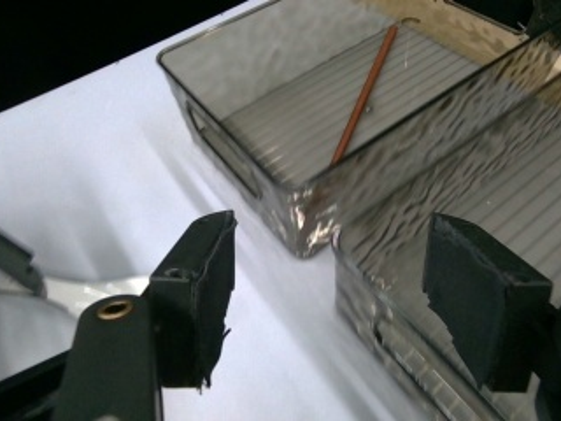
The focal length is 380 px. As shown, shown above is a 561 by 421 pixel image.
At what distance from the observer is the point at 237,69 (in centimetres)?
30.3

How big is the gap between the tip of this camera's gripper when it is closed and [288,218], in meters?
0.10

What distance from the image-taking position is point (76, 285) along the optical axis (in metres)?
0.24

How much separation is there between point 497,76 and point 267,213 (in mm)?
166

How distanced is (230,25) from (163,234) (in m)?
0.16

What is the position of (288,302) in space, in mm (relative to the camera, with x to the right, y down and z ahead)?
(5, 56, 230)

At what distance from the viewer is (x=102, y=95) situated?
36.5 cm

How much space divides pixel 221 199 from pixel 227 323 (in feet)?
0.30

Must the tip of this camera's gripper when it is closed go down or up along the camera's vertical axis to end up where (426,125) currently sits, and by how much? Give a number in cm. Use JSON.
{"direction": "up", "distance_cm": 5.6}

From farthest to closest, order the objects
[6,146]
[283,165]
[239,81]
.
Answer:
[6,146] > [239,81] > [283,165]

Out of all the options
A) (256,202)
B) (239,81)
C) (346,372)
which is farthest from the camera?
(239,81)

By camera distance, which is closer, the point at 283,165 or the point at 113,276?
the point at 113,276

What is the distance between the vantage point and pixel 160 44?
40.2 cm

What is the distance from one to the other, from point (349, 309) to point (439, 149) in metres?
0.13

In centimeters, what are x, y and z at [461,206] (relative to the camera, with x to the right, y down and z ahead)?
(12.2, -0.3, 25.2)

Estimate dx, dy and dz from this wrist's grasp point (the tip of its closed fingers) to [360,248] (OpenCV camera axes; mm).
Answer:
(28, 13, 81)

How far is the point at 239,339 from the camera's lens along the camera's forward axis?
22.1 cm

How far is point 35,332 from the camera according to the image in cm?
23.8

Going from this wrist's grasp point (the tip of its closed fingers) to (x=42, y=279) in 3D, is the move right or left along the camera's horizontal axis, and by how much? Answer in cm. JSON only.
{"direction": "left", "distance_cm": 12.8}

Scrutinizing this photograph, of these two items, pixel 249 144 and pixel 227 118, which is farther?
pixel 227 118

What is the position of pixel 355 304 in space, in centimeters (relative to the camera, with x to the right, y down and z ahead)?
(3.6, 4.5, 18.4)

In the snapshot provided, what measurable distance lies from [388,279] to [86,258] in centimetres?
20.1

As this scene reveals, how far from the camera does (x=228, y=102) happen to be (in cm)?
32.0

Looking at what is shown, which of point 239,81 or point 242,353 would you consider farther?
point 239,81

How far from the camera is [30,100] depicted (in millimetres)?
372

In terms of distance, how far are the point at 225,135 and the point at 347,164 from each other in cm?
7.1

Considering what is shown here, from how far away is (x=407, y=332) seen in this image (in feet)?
0.48
